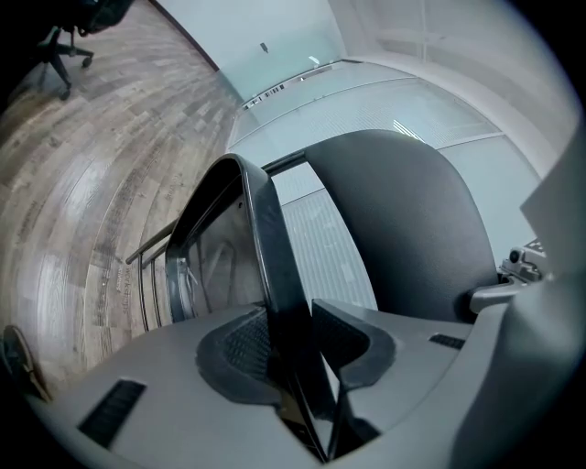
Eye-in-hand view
What's the z-distance of pixel <320, 195> from the camera?
a: 422 millimeters b: 1665 millimeters c: 1054 millimeters d: 667 millimeters
d
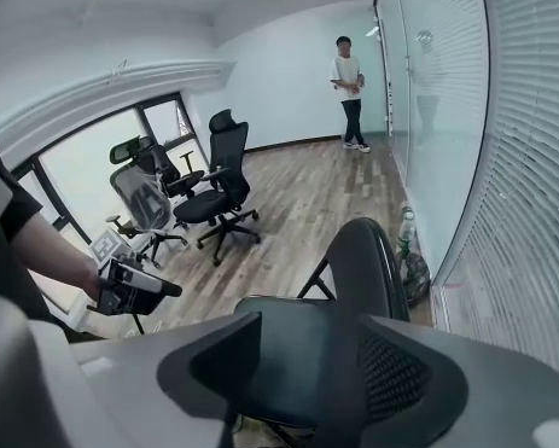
What's the z-distance of pixel <356, 116> from the camera?
a: 1448 millimeters b: 2485 millimeters
b
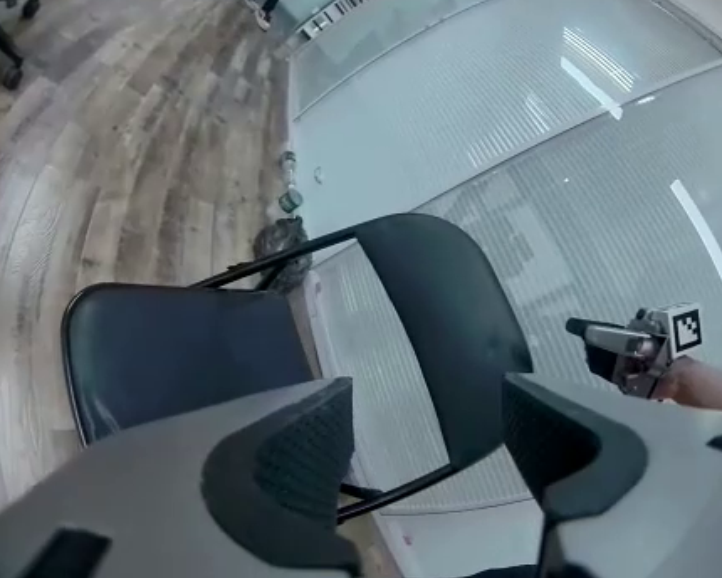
What's the z-distance of the backrest at pixel <439, 313> from the camera?
a: 1286 millimeters b: 594 millimeters c: 404 millimeters d: 874 millimeters
c
